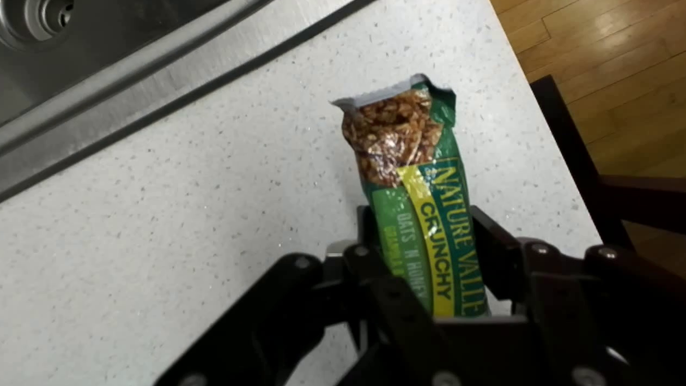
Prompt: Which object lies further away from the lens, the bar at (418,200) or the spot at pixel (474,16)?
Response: spot at pixel (474,16)

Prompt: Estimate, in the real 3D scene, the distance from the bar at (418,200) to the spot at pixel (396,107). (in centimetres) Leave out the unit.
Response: 3.5

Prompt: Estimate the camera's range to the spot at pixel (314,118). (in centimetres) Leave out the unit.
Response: 25.5

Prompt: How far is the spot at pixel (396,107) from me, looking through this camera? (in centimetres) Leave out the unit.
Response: 14.7

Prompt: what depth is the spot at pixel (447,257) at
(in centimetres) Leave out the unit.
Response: 14.3

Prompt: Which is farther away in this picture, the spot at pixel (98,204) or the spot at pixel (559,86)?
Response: spot at pixel (559,86)

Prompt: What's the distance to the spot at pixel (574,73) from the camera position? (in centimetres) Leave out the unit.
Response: 100.5

